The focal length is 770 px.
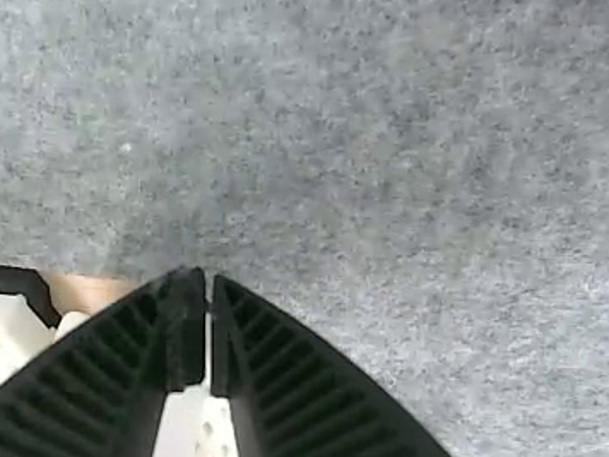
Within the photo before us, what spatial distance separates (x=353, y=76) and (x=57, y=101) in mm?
74

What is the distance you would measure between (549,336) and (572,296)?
0.051 ft

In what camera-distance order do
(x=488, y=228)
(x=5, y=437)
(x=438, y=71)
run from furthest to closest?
(x=488, y=228)
(x=438, y=71)
(x=5, y=437)

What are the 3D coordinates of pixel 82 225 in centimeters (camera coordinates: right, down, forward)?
(-6.1, -0.1, 21.1)

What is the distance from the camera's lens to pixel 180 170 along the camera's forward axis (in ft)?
0.65

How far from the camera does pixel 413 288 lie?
22.1cm

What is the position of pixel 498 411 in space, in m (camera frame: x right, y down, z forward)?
(0.060, 0.056, 0.250)

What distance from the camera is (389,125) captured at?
0.19m

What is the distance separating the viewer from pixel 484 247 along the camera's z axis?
210 millimetres

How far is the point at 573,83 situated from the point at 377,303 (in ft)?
0.27

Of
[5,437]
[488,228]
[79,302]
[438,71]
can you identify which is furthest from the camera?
[79,302]

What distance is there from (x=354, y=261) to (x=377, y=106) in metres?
0.05

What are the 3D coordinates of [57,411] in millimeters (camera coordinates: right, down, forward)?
(-31, 23, 97)

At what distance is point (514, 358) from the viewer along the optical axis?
0.23 meters

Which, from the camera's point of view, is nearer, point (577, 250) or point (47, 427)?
point (47, 427)

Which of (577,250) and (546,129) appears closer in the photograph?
(546,129)

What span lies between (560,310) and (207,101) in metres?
0.12

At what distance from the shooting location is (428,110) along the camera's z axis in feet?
0.61

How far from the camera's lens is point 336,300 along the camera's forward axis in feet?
0.74

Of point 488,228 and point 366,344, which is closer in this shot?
point 488,228

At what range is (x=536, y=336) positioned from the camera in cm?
22.9

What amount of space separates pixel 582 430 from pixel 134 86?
0.17 m

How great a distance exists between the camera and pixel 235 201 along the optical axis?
204 mm
